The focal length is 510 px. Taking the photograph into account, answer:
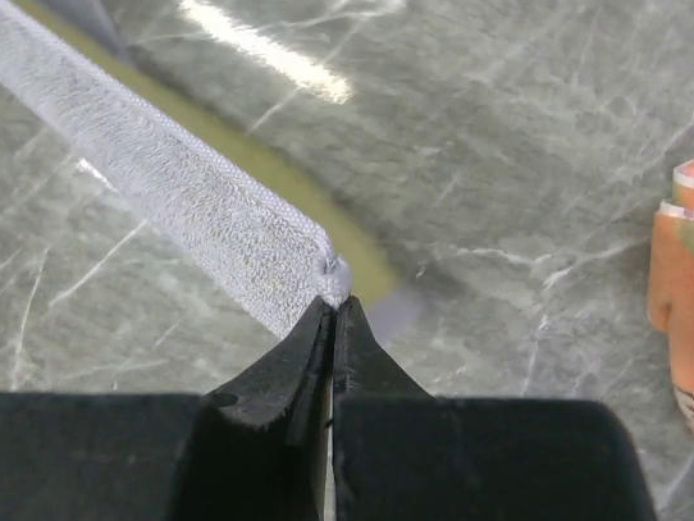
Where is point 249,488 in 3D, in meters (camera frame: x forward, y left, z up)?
(0.050, 0.010, -0.022)

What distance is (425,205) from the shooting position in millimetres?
347

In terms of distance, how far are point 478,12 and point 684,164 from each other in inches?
6.45

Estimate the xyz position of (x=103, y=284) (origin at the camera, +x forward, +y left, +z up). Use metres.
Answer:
(0.396, 0.191, -0.019)

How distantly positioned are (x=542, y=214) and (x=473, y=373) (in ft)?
0.398

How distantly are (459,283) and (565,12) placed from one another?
190mm

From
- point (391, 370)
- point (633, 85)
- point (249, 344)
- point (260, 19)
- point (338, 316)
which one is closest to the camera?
point (391, 370)

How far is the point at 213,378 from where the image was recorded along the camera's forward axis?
0.393m

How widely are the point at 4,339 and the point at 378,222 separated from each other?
32.6cm

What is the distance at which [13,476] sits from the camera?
31 millimetres

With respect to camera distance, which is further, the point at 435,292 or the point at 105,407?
the point at 435,292

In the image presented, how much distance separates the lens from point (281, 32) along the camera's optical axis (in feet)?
1.131

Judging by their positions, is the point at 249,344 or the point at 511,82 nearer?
the point at 511,82

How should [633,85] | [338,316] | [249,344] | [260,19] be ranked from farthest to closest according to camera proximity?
[249,344]
[260,19]
[633,85]
[338,316]

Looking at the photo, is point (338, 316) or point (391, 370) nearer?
point (391, 370)

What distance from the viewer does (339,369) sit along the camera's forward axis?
0.300 ft

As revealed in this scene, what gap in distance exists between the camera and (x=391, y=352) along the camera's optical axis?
367 millimetres

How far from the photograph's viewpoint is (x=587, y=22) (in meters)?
0.314

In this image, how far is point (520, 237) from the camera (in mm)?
341

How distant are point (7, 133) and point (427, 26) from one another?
0.330m

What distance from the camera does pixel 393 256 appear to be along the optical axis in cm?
35.6

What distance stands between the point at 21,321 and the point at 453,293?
1.141ft

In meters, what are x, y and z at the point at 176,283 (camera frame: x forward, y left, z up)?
(0.386, 0.130, -0.017)
